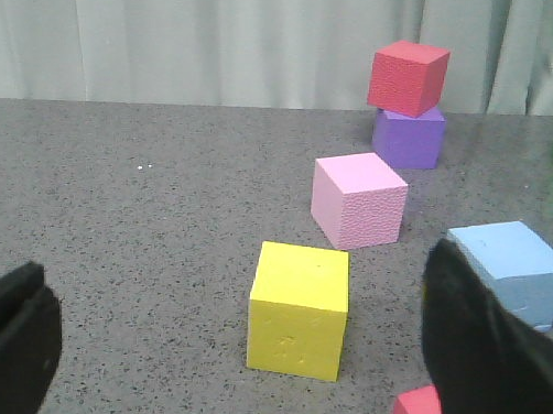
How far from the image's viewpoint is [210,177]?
0.572 m

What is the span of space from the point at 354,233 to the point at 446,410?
375 mm

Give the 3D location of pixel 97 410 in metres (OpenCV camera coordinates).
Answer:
(-0.109, 0.123, 0.330)

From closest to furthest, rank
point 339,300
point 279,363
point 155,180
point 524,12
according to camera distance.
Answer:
point 339,300 → point 279,363 → point 155,180 → point 524,12

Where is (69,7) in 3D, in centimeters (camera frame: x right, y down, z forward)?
(-25.8, -25.0, 66.2)

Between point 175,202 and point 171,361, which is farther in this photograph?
point 175,202

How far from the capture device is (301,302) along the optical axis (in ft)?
1.082

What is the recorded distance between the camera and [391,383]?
36.1cm

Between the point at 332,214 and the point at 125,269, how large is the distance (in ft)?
0.593

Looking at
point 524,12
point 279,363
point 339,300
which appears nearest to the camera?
point 339,300

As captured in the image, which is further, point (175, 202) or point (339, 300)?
point (175, 202)

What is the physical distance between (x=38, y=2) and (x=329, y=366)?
57.4cm

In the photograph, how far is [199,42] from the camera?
0.694 m

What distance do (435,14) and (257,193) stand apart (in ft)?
1.098

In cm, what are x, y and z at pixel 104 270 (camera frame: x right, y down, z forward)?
(-14.0, 5.2, 43.8)

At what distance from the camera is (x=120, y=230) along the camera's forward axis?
48.3cm

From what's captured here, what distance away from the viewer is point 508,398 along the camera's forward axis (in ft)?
0.262

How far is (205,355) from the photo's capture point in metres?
0.370

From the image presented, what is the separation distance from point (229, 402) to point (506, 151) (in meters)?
0.480

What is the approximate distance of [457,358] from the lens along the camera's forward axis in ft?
0.304

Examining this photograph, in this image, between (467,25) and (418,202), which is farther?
(467,25)

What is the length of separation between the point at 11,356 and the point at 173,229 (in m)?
0.413

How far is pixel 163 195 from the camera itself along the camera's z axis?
53.8 cm
